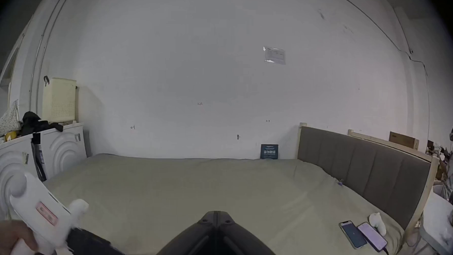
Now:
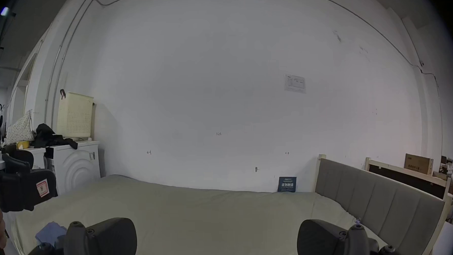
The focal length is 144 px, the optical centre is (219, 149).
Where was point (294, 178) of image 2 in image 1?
[276, 146]
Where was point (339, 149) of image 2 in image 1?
[321, 119]
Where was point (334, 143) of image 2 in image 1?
[314, 113]
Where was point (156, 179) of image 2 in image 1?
[141, 153]
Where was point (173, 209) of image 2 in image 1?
[157, 176]
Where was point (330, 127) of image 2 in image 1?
[311, 97]
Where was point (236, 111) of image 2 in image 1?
[216, 82]
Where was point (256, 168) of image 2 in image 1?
[237, 136]
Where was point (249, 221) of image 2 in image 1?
[231, 182]
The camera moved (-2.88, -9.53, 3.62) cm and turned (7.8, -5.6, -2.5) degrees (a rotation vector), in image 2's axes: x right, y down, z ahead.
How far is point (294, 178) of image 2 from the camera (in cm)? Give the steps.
In image 1: (276, 146)
Lens distortion: too large to triangulate
Estimated depth ≈ 117.6 cm
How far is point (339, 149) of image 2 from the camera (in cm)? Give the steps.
In image 1: (321, 119)
Lens distortion: too large to triangulate
Estimated depth ≈ 111.6 cm
